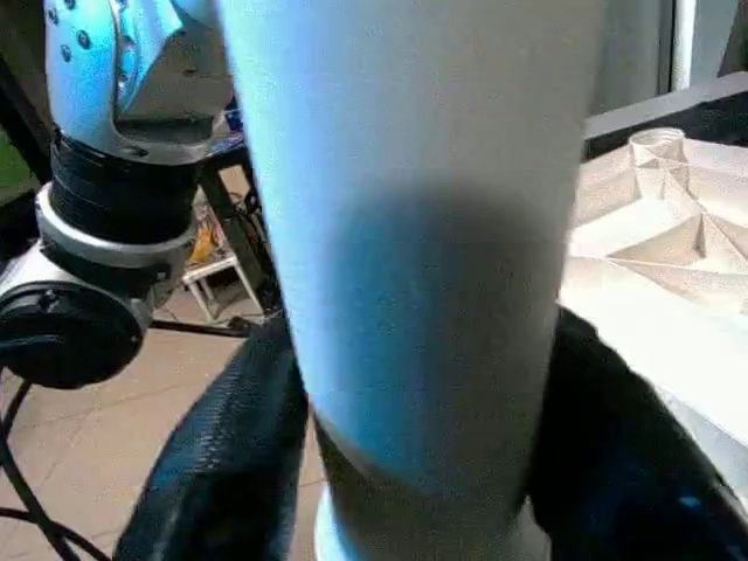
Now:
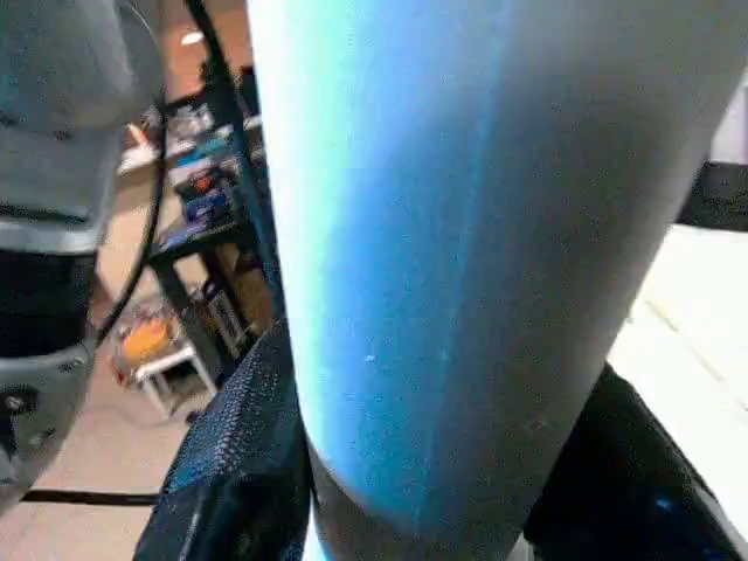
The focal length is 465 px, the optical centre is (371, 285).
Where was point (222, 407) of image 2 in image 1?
on the gripper
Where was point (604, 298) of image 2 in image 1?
on the gripper
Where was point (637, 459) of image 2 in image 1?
on the gripper
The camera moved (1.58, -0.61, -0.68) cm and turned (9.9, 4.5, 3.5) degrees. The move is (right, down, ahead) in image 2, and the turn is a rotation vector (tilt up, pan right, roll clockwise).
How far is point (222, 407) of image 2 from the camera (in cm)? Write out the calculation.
Same point in image 1: it moves with the camera, so can't triangulate
Estimated depth ≈ 7.0 cm
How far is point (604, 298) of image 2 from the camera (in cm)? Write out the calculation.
Same point in image 1: it moves with the camera, so can't triangulate
Estimated depth ≈ 5.2 cm
